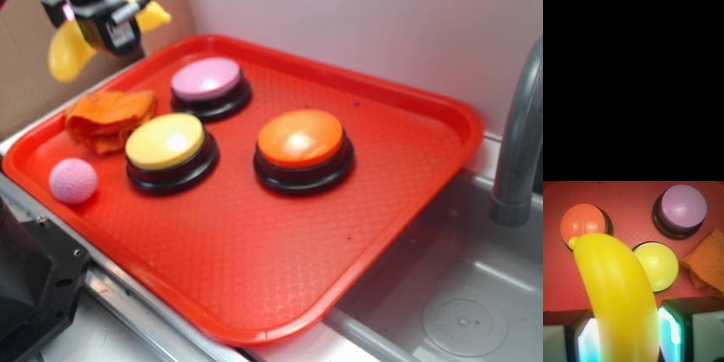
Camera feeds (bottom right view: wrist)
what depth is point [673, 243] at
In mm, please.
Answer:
213 mm
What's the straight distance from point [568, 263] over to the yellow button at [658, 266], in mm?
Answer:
150 mm
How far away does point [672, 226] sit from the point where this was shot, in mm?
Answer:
190 mm
